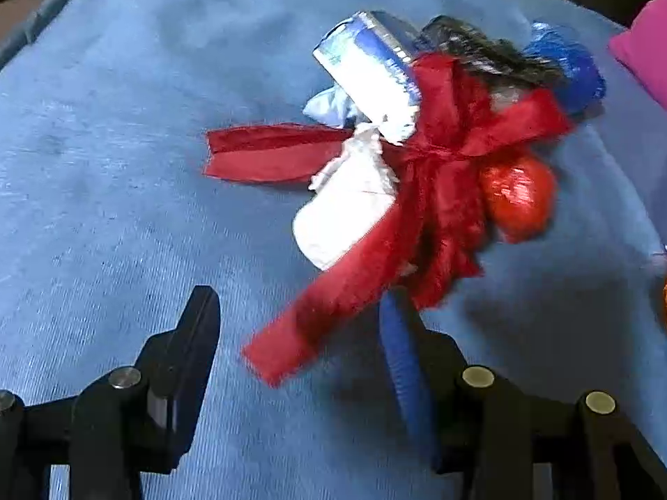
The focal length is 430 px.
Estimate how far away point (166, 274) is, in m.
0.187
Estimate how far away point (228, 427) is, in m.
0.150
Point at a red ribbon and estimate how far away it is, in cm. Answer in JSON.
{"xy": [433, 226], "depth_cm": 19.3}
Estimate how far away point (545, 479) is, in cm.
12.5
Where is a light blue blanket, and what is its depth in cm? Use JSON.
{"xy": [54, 220], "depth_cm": 19.5}
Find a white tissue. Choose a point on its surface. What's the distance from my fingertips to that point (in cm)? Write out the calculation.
Where the fingertips would meet: at (294, 299), depth ≈ 13.1 cm
White tissue: at (356, 185), depth ≈ 18.1 cm
Ahead = object depth - fingertip depth = 18.1 - 13.1 = 5.0 cm
Right of the fingertips ≈ 2.6 cm
Down from the fingertips ≈ -3.6 cm
Straight-line distance = √(ahead² + right² + down²) = √(5.0² + 2.6² + (-3.6)²) = 6.7 cm
